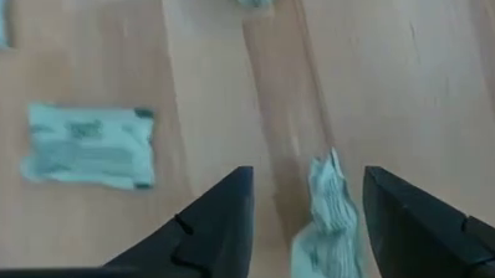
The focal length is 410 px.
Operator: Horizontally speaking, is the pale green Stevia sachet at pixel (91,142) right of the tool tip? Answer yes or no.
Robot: No
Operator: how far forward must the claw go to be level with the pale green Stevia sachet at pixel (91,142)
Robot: 4.5 centimeters
